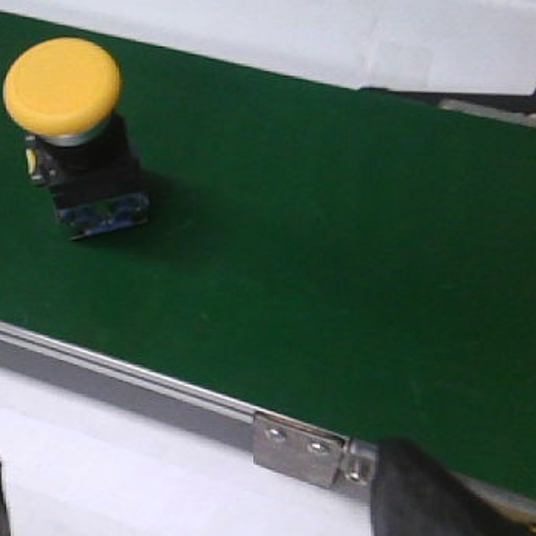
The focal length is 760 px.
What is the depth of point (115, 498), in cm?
33.1
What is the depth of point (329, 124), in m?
0.32
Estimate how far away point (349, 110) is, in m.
0.32
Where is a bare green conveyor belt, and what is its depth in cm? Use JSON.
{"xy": [369, 266], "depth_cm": 29.1}
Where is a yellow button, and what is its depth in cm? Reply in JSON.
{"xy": [65, 84], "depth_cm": 23.4}
